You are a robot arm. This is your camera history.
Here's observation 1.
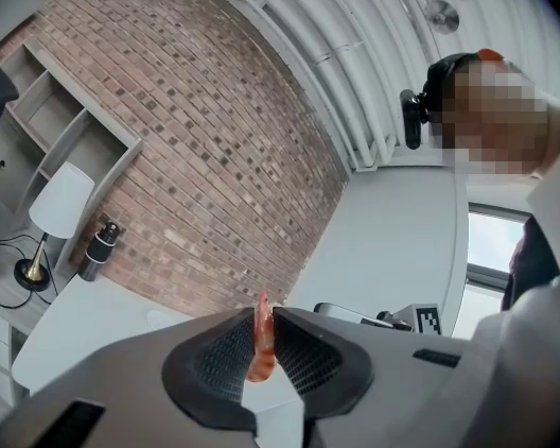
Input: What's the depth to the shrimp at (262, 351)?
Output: It's roughly 10 cm from the lens.
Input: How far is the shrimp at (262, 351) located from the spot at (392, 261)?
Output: My estimate is 130 cm.
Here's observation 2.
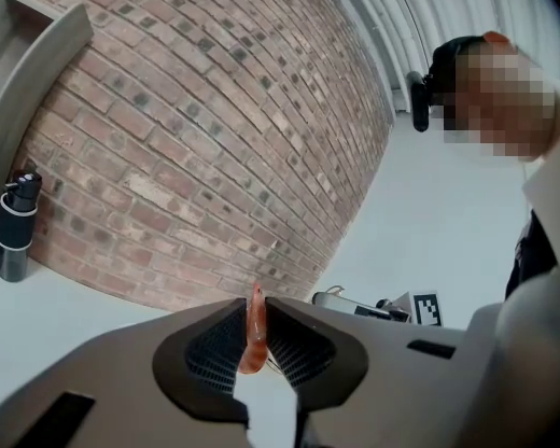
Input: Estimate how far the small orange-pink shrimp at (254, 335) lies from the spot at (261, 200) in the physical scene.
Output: Roughly 48 cm in a straight line.
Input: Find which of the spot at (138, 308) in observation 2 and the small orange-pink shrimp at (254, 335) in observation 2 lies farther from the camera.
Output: I'd go with the spot at (138, 308) in observation 2.
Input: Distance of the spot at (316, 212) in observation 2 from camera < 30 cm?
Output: No.
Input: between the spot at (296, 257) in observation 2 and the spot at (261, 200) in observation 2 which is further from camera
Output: The farther one is the spot at (296, 257) in observation 2.
